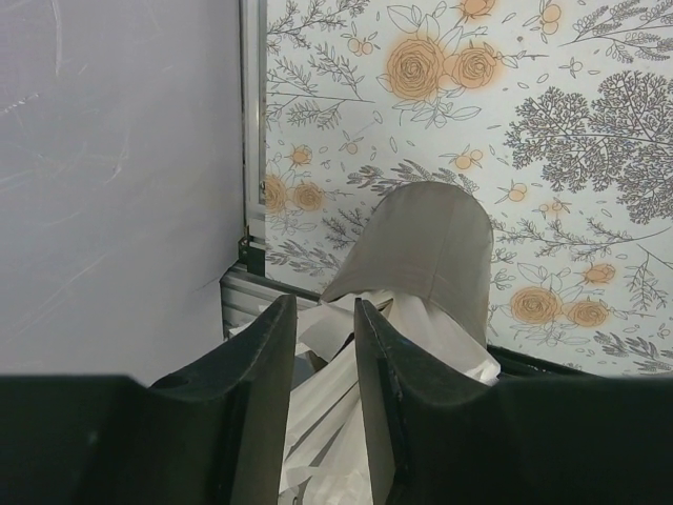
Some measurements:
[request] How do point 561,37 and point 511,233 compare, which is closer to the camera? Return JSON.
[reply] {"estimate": "point 561,37"}
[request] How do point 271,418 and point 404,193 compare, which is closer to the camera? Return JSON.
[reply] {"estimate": "point 271,418"}
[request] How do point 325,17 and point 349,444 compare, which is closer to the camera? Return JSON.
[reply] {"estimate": "point 349,444"}
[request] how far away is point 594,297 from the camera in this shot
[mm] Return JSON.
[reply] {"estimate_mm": 333}
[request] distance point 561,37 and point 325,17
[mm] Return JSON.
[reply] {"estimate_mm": 160}
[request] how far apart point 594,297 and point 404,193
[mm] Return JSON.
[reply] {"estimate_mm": 178}
